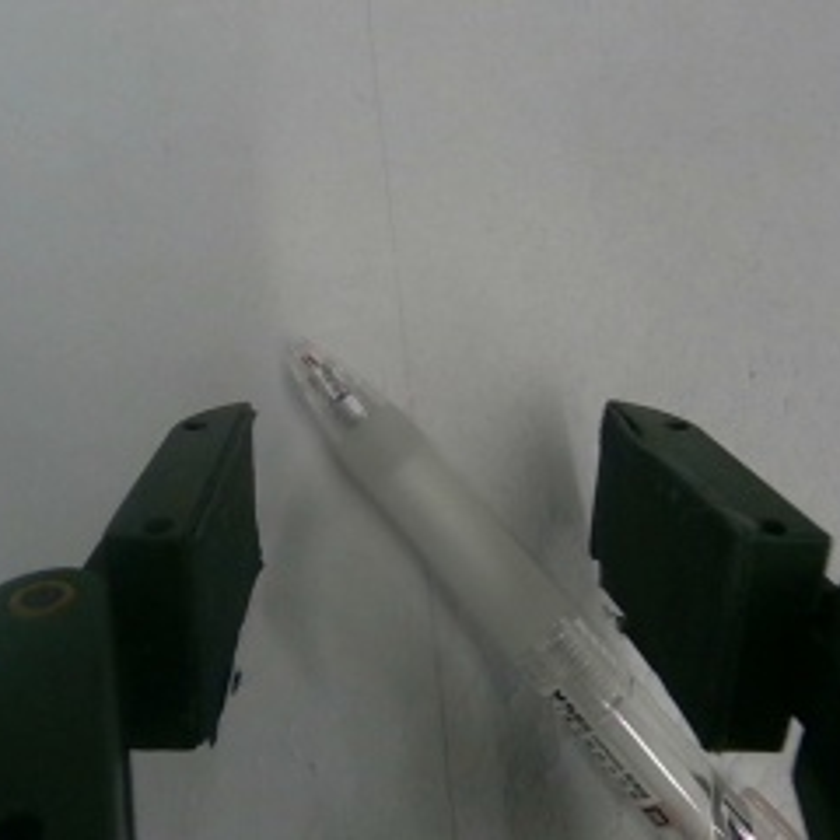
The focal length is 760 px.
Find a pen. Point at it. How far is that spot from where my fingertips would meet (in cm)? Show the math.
Where the fingertips would meet: at (419, 463), depth ≈ 11.2 cm
Pen: at (645, 757), depth ≈ 11.0 cm
Ahead = object depth - fingertip depth = 11.0 - 11.2 = -0.2 cm
Right of the fingertips ≈ 3.3 cm
Down from the fingertips ≈ 4.3 cm
Distance = √(ahead² + right² + down²) = √((-0.2)² + 3.3² + 4.3²) = 5.4 cm
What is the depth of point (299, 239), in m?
0.124
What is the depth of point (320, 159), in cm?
12.6
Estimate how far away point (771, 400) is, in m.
0.120
